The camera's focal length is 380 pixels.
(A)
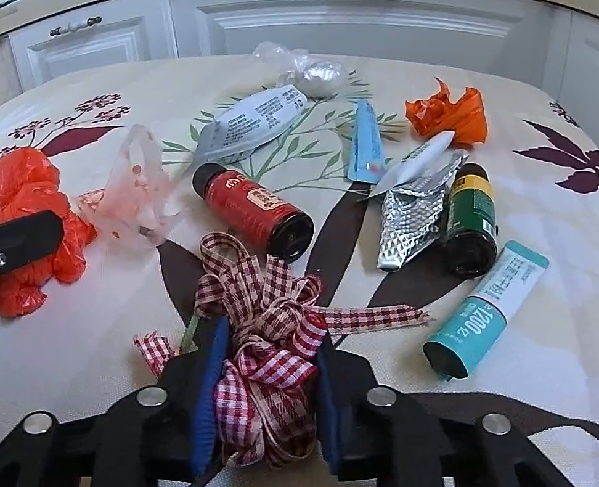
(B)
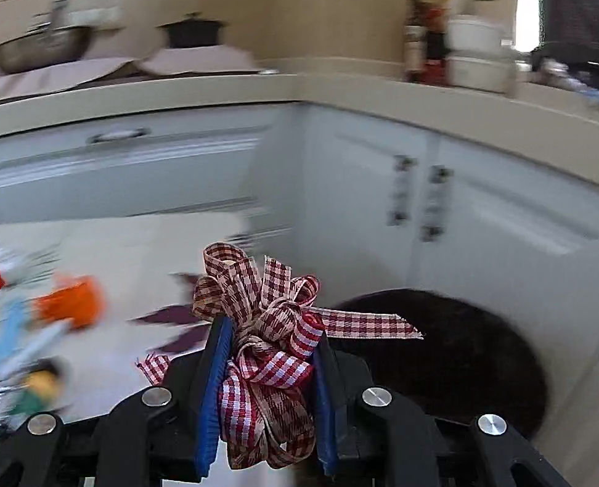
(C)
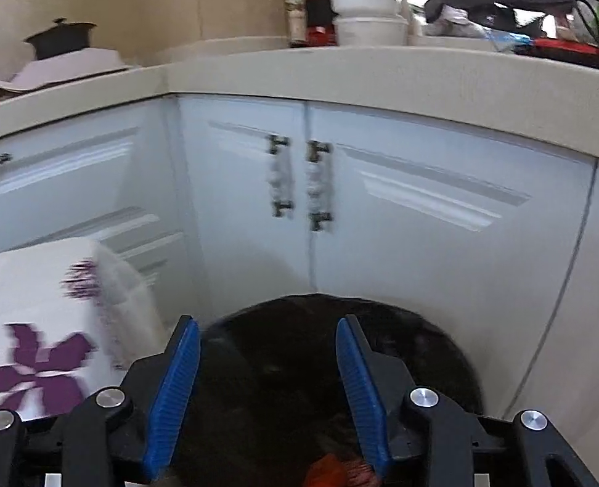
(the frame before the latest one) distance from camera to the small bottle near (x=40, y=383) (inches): 7.5
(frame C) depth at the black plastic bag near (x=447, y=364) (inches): 12.7
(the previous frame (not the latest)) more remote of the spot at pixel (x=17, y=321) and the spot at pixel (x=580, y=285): spot at pixel (x=580, y=285)
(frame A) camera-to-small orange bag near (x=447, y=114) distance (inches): 9.0
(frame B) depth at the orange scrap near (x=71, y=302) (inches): 10.3
